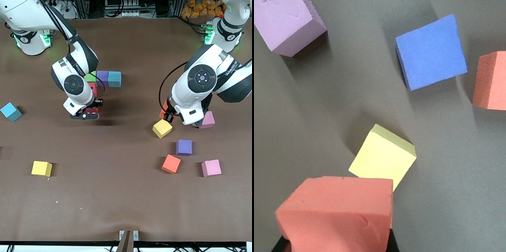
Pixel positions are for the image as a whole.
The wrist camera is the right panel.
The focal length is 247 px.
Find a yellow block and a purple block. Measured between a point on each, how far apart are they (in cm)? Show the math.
Yellow block: at (381, 157), depth ≈ 30.0 cm
Purple block: at (282, 24), depth ≈ 27.5 cm
Gap in the image plane ≈ 18.9 cm
Depth gap = 30.0 − 27.5 = 2.5 cm
Straight-line distance = √(gap in the image plane² + depth gap²) = √(18.9² + 2.5²) = 19.1 cm
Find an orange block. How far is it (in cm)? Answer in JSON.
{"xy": [337, 244], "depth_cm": 13.0}
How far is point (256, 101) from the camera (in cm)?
37.1
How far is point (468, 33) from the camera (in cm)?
29.9
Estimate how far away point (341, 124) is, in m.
0.358
